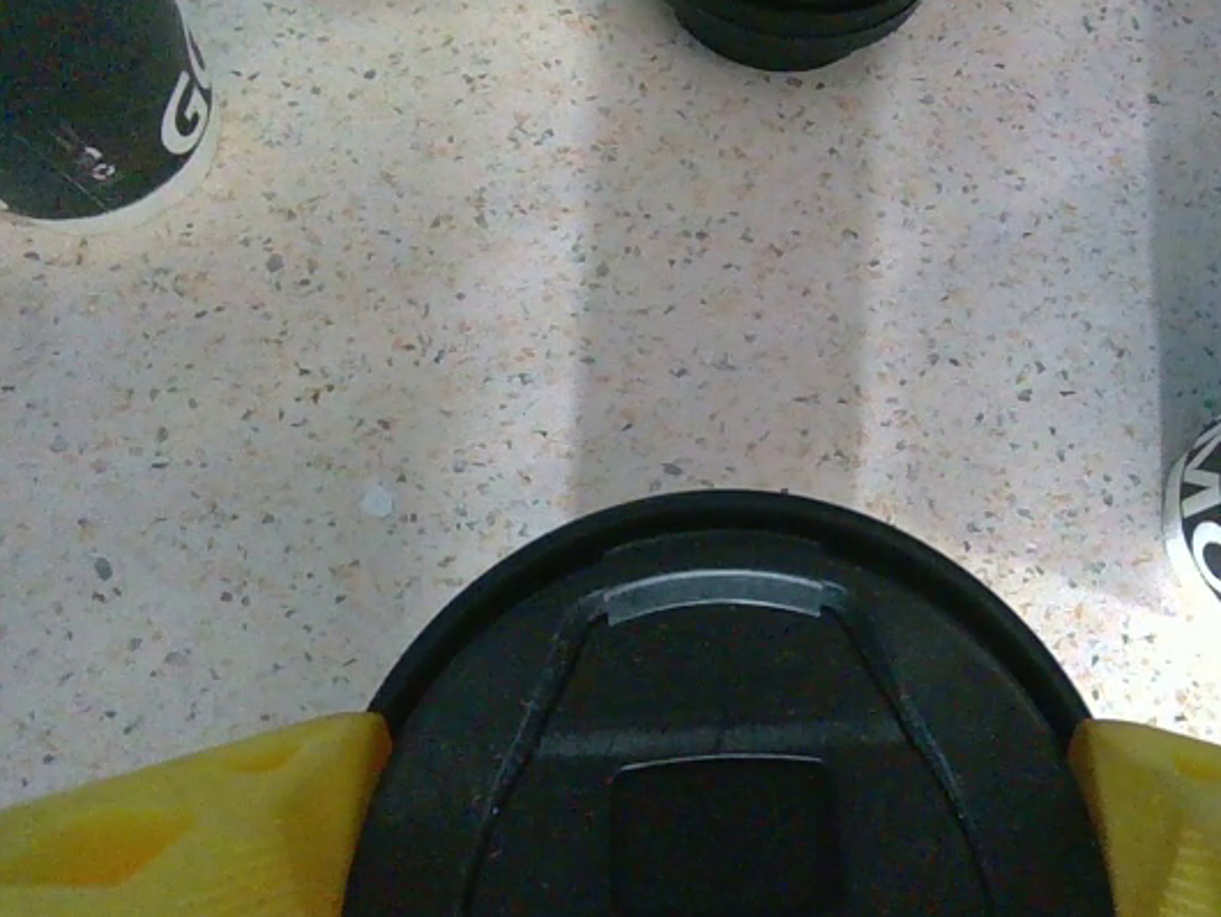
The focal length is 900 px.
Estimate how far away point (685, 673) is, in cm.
9.1
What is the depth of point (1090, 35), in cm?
27.9
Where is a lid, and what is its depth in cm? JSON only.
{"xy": [719, 786], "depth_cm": 8.6}
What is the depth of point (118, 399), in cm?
22.0
